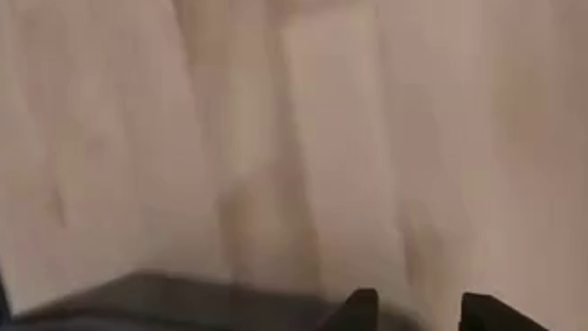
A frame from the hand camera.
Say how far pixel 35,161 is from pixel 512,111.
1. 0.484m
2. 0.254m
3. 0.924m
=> 2.
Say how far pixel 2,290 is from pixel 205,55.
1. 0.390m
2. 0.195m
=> 2.
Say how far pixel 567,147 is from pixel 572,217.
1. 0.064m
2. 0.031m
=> 2.
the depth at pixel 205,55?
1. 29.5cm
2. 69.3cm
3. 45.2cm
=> 1.
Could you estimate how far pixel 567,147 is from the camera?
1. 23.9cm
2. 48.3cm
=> 1.
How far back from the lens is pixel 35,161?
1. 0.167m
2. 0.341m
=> 2.
